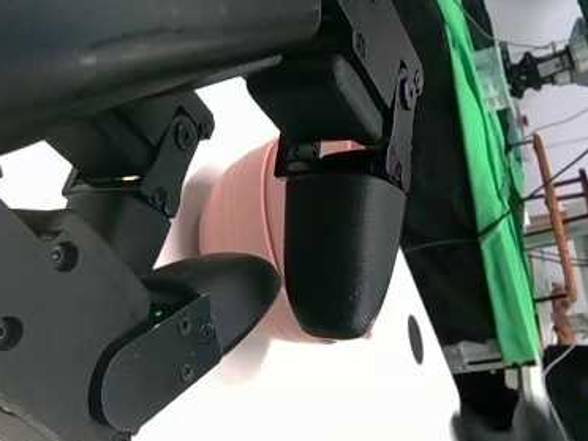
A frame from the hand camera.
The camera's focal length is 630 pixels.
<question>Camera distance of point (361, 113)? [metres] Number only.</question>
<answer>0.136</answer>
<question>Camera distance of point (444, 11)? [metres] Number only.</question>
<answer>1.007</answer>
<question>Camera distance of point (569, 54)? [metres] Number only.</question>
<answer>1.383</answer>
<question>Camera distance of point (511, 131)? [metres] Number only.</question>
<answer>1.496</answer>
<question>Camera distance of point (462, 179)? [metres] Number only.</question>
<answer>1.085</answer>
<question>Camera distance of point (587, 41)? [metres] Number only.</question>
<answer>1.363</answer>
